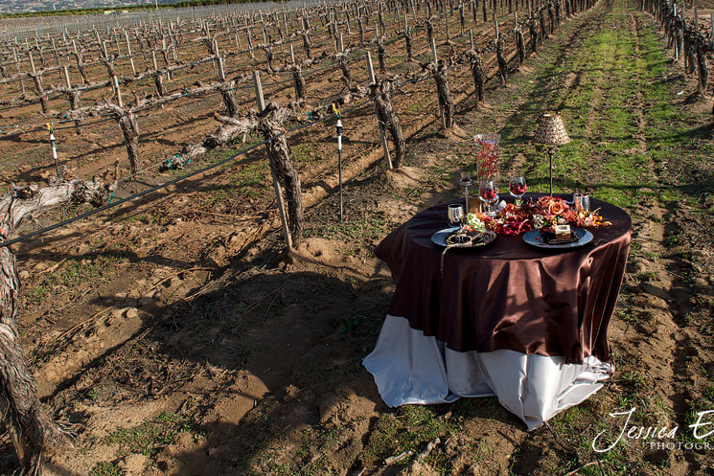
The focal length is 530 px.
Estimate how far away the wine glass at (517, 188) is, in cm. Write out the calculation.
Edge pixels: (518, 176), (518, 204)
True span ~ 25.7 cm
Span in pixels = 204 - 176 = 28 px
Depth = focal length * true span / span in pixels = 530 * 25.7 / 28 = 486.5 cm
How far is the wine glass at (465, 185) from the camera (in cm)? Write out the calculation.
Edge pixels: (467, 171), (465, 212)
True span ~ 36.4 cm
Span in pixels = sqrt((467 - 465)**2 + (212 - 171)**2) = 41 px
Depth = focal length * true span / span in pixels = 530 * 36.4 / 41 = 470.5 cm
